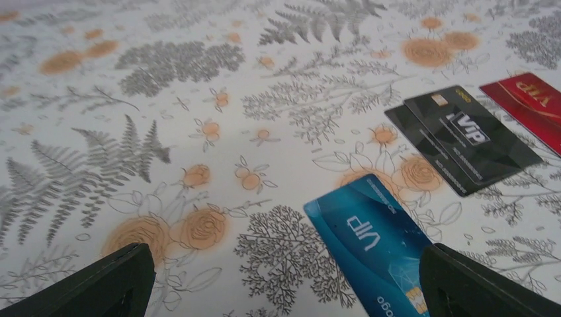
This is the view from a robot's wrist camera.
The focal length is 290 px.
The lateral shift required before the jaws line up with the black rectangular card at <491, 155> is fourteen centimetres to the right.
In the wrist camera frame, the gripper points at the red rectangular card at <528, 98> by going up.
Measured against the claw, the blue rectangular card at <374, 239> lies right.
The camera sees the blue rectangular card at <374, 239> at a depth of seventeen centimetres.
Relative to the jaws, the side-to-side position of the red rectangular card at <528, 98> is nineteen centimetres to the right.
